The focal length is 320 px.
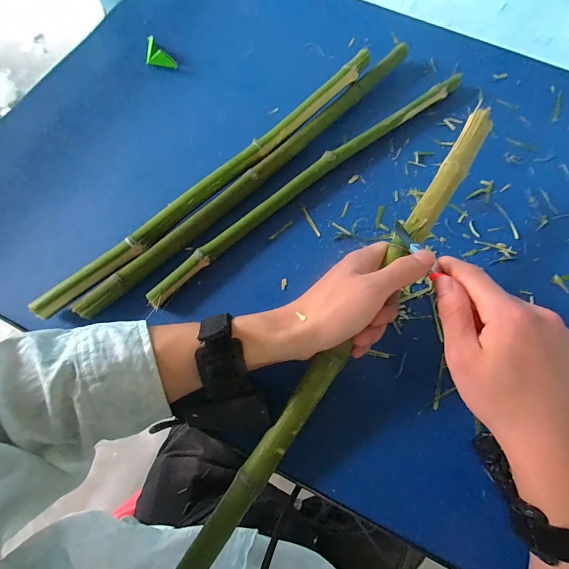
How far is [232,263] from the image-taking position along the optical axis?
0.343 m

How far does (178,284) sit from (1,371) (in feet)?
0.483

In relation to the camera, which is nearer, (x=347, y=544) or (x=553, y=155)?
(x=553, y=155)

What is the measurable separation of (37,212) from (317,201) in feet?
1.052

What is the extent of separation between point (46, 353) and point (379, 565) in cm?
52.5

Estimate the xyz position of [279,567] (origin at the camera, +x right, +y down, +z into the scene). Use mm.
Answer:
(-7, 345, 391)

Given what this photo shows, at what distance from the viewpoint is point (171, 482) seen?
0.498 metres

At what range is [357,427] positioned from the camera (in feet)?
0.991

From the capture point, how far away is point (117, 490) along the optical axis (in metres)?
1.031

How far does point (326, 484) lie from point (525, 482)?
148mm

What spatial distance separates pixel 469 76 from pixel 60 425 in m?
0.609

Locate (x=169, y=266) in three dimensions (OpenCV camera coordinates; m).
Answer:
(-0.119, -0.018, 0.332)

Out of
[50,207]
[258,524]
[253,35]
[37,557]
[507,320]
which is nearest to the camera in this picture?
[507,320]

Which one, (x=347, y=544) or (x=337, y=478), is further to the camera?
(x=347, y=544)

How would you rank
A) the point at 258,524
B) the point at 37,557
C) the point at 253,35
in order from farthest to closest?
the point at 253,35 → the point at 258,524 → the point at 37,557

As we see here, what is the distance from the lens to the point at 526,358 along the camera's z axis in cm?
21.0

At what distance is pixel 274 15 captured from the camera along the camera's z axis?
0.478 metres

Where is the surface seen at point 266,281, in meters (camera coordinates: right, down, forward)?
(-0.019, -0.004, 0.341)

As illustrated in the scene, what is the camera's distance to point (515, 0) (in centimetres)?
102.2

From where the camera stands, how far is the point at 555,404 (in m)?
0.207

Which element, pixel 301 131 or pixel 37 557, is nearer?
pixel 37 557

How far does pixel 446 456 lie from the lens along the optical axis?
0.946 feet

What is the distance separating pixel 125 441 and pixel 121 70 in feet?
3.527
